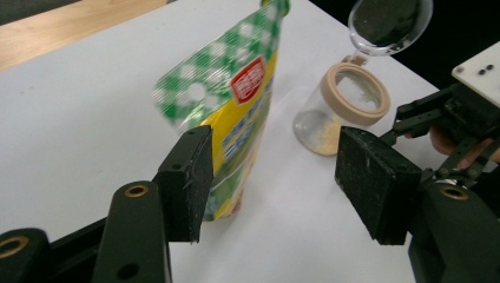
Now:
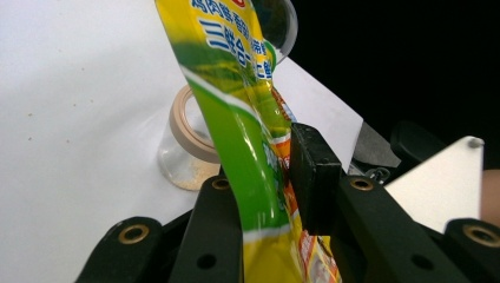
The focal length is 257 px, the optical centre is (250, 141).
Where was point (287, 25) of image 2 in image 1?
[418, 13]
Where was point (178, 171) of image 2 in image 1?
[311, 139]
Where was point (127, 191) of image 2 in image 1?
[277, 151]
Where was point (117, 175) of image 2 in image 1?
[268, 138]
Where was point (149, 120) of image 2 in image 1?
[282, 100]
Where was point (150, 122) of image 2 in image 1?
[283, 101]
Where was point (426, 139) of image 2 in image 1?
out of view
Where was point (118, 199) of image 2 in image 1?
[272, 156]
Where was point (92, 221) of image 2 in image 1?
[258, 169]
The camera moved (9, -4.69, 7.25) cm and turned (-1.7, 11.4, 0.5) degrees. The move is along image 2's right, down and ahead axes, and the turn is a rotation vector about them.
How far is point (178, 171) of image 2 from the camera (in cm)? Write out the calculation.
Match in image 1: (311, 139)
Lens distortion: small
With the camera's turn undone = (311, 139) rotated by (1.7, -11.4, -0.5) degrees = (259, 131)
Shift in x = 259 − 178 = 81 px
Pixels from centre = 259 − 250 = 9 px
Depth = (focal length × move right − pixels from centre × move ahead) / shift = (257 × 9 − 9 × 7.25) / 81 = (2313 − 65.25) / 81 = 2247.75 / 81 = 27.8 cm
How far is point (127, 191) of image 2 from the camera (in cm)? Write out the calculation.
Match in image 1: (277, 151)
Lens distortion: small
With the camera's turn undone = (277, 151) rotated by (1.7, -11.4, -0.5) degrees = (226, 143)
Shift in x = 226 − 127 = 99 px
Pixels from centre = 226 − 250 = -24 px
Depth = (focal length × move right − pixels from centre × move ahead) / shift = (257 × 9 − (-24) × 7.25) / 99 = (2313 − (-174)) / 99 = 2487 / 99 = 25.1 cm
